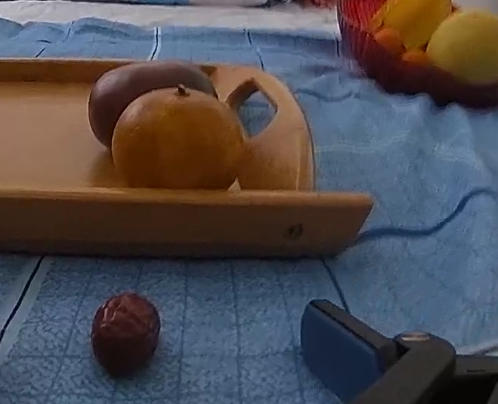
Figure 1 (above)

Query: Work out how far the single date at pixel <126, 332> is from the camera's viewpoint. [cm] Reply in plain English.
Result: The camera is separated from the single date at pixel <126, 332> by 14.6 cm.
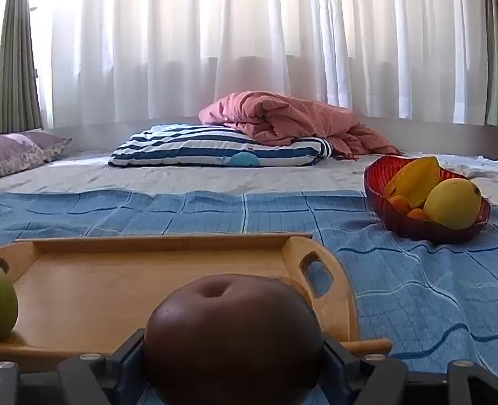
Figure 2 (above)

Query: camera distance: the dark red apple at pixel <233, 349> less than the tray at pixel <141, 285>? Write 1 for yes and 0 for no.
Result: 1
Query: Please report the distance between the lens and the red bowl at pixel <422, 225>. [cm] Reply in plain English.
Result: In camera coordinates, the red bowl at pixel <422, 225> has a depth of 53.1 cm.
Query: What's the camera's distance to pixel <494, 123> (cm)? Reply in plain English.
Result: Along the camera's viewing axis, pixel <494, 123> is 165.5 cm out.
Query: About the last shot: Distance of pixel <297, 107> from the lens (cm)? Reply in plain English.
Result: Pixel <297, 107> sits 135.1 cm from the camera.
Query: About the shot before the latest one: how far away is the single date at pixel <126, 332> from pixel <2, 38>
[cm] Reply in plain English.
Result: Pixel <2, 38> and the single date at pixel <126, 332> sit about 55.0 cm from each other.
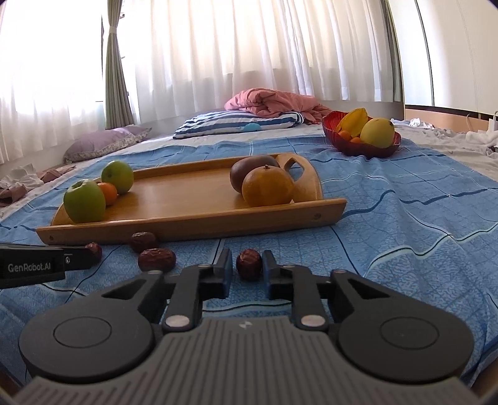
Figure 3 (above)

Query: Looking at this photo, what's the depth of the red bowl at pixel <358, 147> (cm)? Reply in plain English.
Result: The camera sees the red bowl at pixel <358, 147> at a depth of 47.4 cm.
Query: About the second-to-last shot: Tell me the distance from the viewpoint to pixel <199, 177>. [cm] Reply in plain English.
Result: The picture puts pixel <199, 177> at a depth of 105.5 cm.
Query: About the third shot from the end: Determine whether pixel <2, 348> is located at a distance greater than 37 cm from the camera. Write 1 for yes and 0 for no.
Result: 0
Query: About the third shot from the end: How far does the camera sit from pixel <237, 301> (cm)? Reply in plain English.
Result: Pixel <237, 301> sits 18.9 cm from the camera.
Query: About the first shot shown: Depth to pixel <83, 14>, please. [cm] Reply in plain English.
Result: The depth at pixel <83, 14> is 93.1 cm.
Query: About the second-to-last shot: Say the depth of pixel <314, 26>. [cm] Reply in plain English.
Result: The camera is separated from pixel <314, 26> by 167.7 cm.
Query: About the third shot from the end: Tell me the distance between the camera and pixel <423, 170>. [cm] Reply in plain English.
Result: Pixel <423, 170> is at a depth of 31.2 cm.
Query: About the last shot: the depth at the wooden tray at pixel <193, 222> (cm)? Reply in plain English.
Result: From the lens, the wooden tray at pixel <193, 222> is about 21.3 cm away.
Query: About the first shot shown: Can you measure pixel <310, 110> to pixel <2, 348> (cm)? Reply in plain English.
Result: As the crow flies, pixel <310, 110> to pixel <2, 348> is 29.4 cm.
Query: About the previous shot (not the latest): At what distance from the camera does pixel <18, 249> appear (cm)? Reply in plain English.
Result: Pixel <18, 249> has a depth from the camera of 42.1 cm.
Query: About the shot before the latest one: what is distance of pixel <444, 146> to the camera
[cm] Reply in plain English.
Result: The z-distance from the camera to pixel <444, 146> is 174.9 cm.
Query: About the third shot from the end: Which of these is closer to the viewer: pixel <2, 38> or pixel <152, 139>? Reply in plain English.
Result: In the comparison between pixel <2, 38> and pixel <152, 139>, the closer to the camera is pixel <152, 139>.
